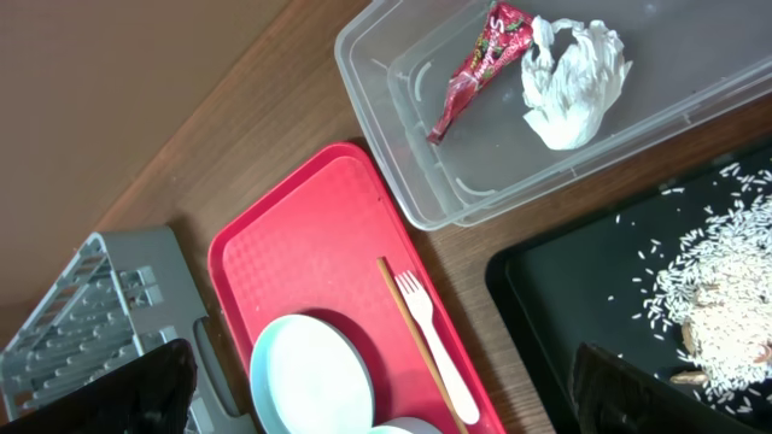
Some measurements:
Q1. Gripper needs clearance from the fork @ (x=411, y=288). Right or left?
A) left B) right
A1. A

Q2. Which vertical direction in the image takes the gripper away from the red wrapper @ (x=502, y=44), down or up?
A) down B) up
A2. A

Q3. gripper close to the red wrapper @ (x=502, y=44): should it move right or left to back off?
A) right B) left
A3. B

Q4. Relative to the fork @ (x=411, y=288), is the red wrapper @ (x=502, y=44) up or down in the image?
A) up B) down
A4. A

